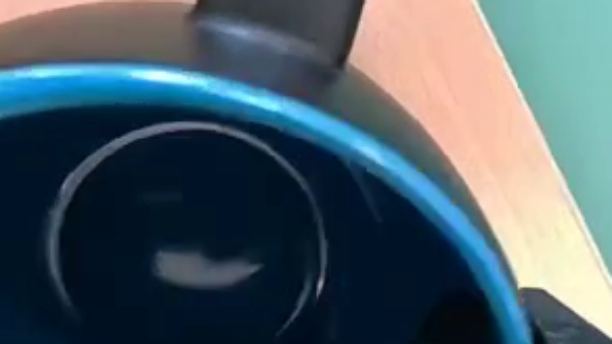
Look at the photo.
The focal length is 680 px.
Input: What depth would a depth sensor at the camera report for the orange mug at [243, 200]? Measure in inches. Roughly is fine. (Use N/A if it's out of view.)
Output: N/A
Input: Where in the image can you see a dark blue mug? (Use N/A if it's out of view.)
Output: [139, 319]
Input: distance camera the point at [610, 36]
Measure in inches. Roughly is fine.
Output: 11 inches.
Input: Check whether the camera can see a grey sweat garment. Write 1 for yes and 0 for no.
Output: 0
